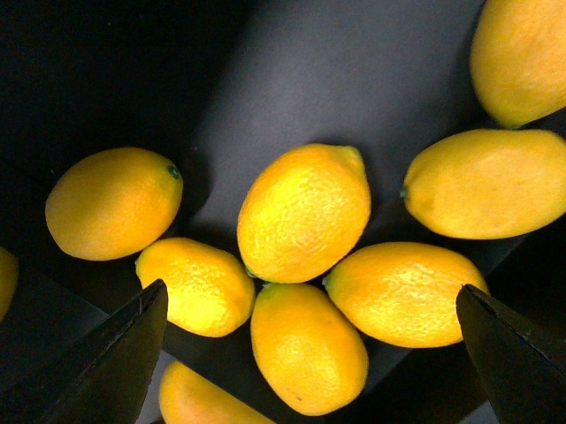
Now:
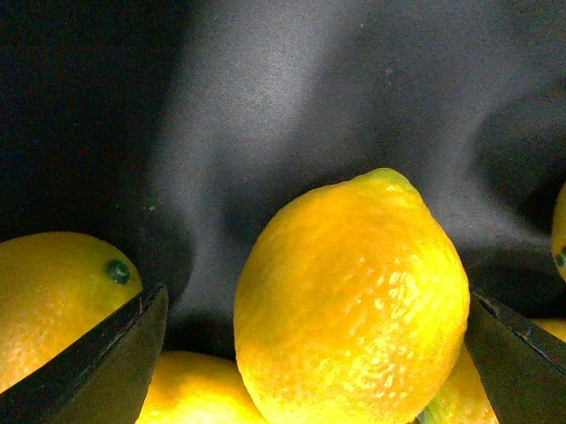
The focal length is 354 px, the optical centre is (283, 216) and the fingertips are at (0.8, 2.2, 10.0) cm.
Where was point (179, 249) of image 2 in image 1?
[206, 175]
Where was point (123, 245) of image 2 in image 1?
[175, 163]
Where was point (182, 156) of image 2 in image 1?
[219, 121]
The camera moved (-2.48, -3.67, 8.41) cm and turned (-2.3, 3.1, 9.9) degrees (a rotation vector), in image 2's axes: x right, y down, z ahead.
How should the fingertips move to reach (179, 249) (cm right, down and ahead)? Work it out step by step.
Match in image 1: (206, 175)
Lens distortion: small
With the camera's turn undone = (206, 175) rotated by (2.3, -3.1, -9.9) degrees = (178, 176)
Shift in y = 176 − 249 = -73 px
Pixels from centre = 176 − 216 = -40 px
Depth = (focal length × move down − pixels from centre × move ahead) / shift = (354 × (-3.67) − (-40) × 8.41) / (-73) = (-1299.18 − (-336.4)) / (-73) = -962.78 / (-73) = 13.2 cm
Right of the camera = (x − centre x) × depth / focal length = (179 − 283) × 13.2 / 354 = -3.9 cm
Down from the camera = (y − centre y) × depth / focal length = (249 − 216) × 13.2 / 354 = 1.2 cm
Offset = (right, down, depth) − fingertips = (-3.9, 1.2, 13.2) − (0.8, 2.2, 10.0) = (-4.7, -1.0, 3.2) cm
Would closing now pinch that exact spot? no
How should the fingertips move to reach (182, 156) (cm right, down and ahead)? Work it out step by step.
Match in image 1: (219, 121)
Lens distortion: small
With the camera's turn undone = (219, 121) rotated by (2.3, -3.1, -9.9) degrees = (181, 119)
Shift in y = 119 − 156 = -37 px
Pixels from centre = 119 − 216 = -97 px
Depth = (focal length × move down − pixels from centre × move ahead) / shift = (354 × (-3.67) − (-97) × 8.41) / (-37) = (-1299.18 − (-815.77)) / (-37) = -483.41 / (-37) = 13.1 cm
Right of the camera = (x − centre x) × depth / focal length = (182 − 283) × 13.1 / 354 = -3.7 cm
Down from the camera = (y − centre y) × depth / focal length = (156 − 216) × 13.1 / 354 = -2.2 cm
Offset = (right, down, depth) − fingertips = (-3.7, -2.2, 13.1) − (0.8, 2.2, 10.0) = (-4.5, -4.4, 3.1) cm
Would closing now pinch that exact spot? no
